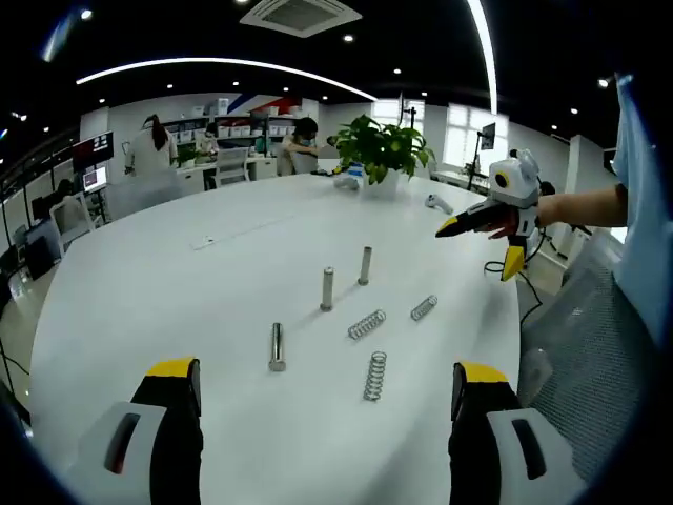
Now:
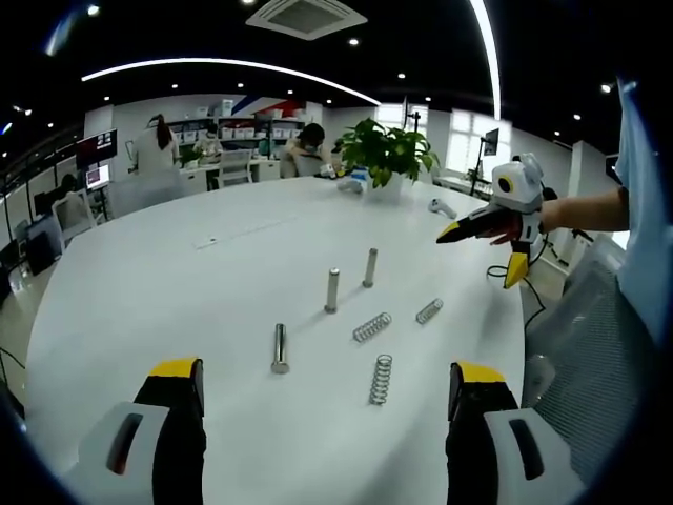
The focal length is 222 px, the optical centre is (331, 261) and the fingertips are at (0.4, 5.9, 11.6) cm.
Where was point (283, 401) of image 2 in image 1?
[281, 398]
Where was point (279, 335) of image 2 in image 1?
[276, 333]
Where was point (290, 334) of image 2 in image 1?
[287, 332]
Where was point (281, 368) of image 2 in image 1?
[278, 366]
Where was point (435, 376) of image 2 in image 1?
[433, 373]
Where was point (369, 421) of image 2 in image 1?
[364, 417]
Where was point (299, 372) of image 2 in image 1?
[296, 370]
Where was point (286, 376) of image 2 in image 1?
[283, 373]
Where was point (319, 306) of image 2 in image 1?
[315, 305]
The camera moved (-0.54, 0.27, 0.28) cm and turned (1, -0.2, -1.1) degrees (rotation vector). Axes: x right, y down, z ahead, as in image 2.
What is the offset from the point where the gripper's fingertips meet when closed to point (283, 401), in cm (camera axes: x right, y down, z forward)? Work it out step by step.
Match in image 1: (281, 398)
Lens distortion: too large to triangulate
Depth by eye ≈ 16.1 cm
Right of the camera ≈ -4.1 cm
Down from the camera ≈ 12.0 cm
From the fingertips = (right, down, depth) - fingertips = (-4.1, 12.0, 16.1) - (0.4, 5.9, 11.6) = (-4.5, 6.1, 4.5) cm
Between the fingers? no
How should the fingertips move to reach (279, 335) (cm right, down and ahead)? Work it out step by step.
Match in image 1: (276, 333)
Lens distortion: small
With the camera's turn undone = (276, 333) rotated by (-1, 0.2, 1.1) degrees = (275, 336)
Disparity in x = 275 - 279 = -4 px, too small to triangulate
Depth by eye ≈ 21.5 cm
Right of the camera ≈ -5.3 cm
Down from the camera ≈ 7.5 cm
From the fingertips = (right, down, depth) - fingertips = (-5.3, 7.5, 21.5) - (0.4, 5.9, 11.6) = (-5.7, 1.6, 9.9) cm
Between the fingers? no
